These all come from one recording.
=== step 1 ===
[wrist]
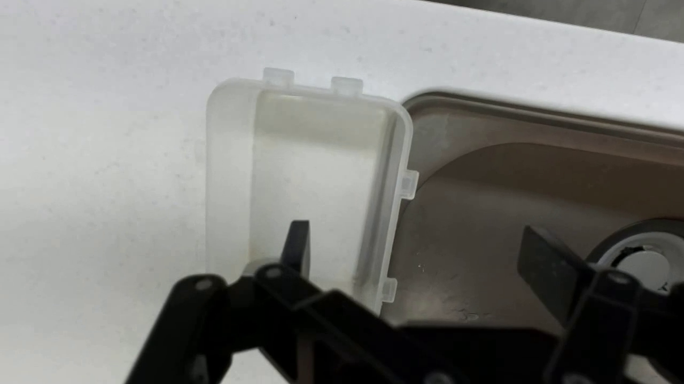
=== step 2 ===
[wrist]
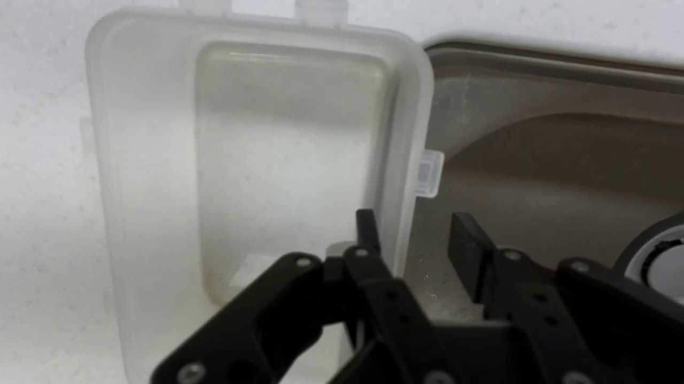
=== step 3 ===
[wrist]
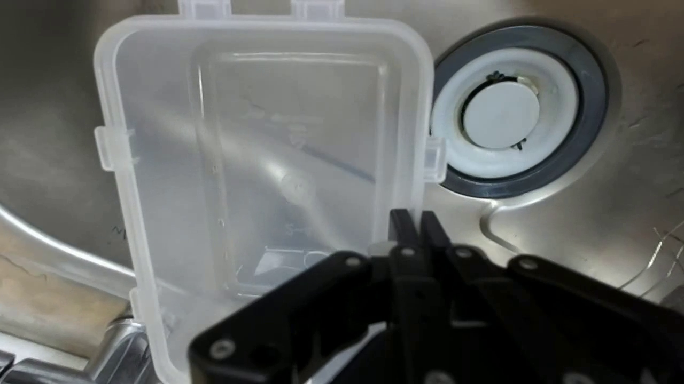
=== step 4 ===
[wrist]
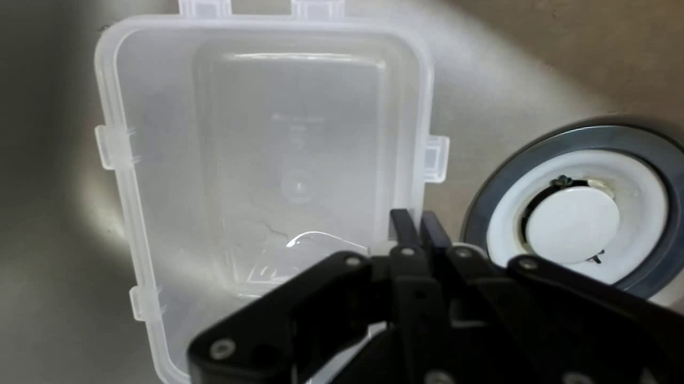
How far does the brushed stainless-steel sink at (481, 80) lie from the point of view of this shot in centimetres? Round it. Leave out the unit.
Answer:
26
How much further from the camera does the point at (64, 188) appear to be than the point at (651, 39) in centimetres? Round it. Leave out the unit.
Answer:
7
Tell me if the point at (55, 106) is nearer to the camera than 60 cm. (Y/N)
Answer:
Y
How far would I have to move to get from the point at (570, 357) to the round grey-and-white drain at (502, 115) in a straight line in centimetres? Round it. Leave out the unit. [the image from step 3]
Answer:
37
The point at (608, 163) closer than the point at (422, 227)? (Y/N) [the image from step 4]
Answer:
N
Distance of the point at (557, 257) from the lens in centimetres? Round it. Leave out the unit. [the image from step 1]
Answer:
13
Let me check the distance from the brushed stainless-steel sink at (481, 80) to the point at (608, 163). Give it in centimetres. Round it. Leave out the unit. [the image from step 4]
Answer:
14
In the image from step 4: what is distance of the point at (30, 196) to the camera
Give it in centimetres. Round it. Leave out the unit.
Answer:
32
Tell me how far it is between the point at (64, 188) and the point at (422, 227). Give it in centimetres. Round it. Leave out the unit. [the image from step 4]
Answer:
30
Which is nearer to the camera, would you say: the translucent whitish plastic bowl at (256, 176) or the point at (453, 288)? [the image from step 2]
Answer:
translucent whitish plastic bowl at (256, 176)
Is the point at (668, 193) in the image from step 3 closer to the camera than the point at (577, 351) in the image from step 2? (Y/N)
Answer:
N
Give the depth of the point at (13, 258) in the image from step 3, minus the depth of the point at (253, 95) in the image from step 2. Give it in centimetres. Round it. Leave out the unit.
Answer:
5
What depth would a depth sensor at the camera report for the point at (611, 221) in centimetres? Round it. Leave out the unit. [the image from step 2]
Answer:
44
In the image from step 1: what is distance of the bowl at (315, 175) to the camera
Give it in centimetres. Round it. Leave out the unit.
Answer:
32
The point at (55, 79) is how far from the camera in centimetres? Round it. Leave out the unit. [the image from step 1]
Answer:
31
